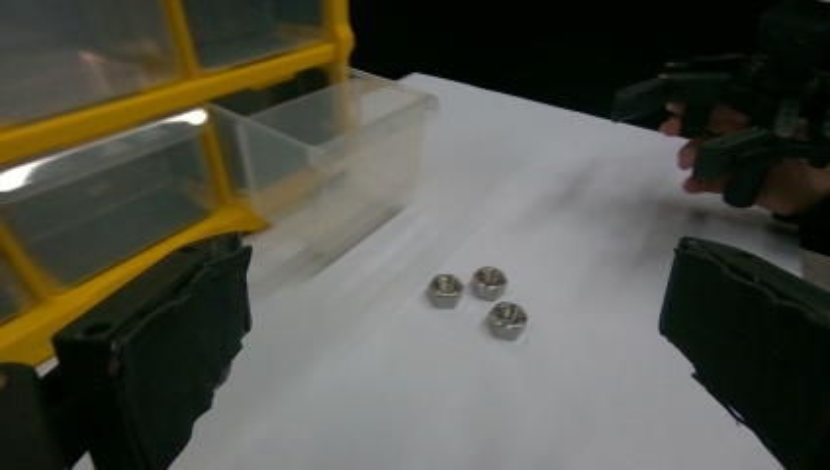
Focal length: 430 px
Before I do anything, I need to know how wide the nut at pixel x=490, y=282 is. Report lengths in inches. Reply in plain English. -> In reality, the nut at pixel x=490, y=282 is 1.0 in wide.
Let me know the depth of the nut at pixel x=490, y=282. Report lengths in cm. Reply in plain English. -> Seen from the camera, the nut at pixel x=490, y=282 lies at a depth of 29.9 cm.
